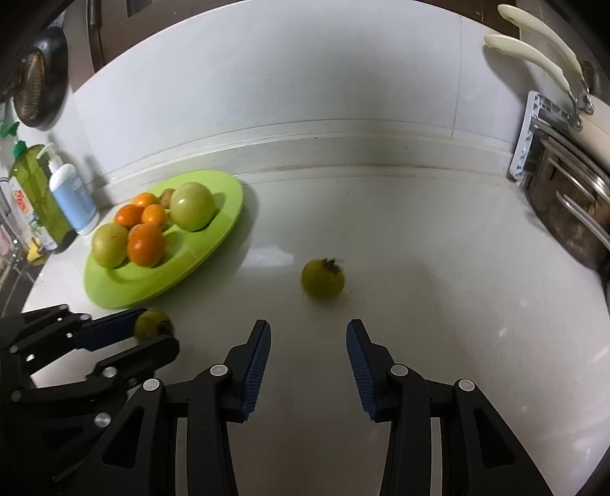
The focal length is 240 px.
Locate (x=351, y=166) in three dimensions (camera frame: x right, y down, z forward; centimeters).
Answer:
(5.7, -12.6, 28.8)

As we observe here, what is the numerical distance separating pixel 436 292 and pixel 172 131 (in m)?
0.37

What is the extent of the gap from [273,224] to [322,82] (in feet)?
0.60

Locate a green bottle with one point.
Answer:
[34,191]

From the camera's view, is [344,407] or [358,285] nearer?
[344,407]

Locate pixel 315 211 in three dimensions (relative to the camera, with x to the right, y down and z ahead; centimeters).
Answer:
(0.7, -5.1, 23.1)

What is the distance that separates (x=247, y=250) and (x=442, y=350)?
17.2 centimetres

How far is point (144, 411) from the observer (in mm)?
51

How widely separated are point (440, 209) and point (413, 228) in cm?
5.3

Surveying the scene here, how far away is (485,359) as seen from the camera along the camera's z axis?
0.12 meters

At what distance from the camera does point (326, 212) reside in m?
0.23

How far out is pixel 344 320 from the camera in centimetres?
15.1

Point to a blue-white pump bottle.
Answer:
(73, 195)

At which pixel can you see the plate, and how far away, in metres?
(126,296), 0.158 metres

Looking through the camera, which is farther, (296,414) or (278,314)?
(278,314)

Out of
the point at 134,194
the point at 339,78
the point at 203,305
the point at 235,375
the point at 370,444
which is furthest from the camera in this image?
the point at 134,194

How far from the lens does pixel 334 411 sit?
113mm

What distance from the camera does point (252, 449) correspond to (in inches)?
3.91

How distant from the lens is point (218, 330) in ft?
0.50

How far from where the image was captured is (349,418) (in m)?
0.11
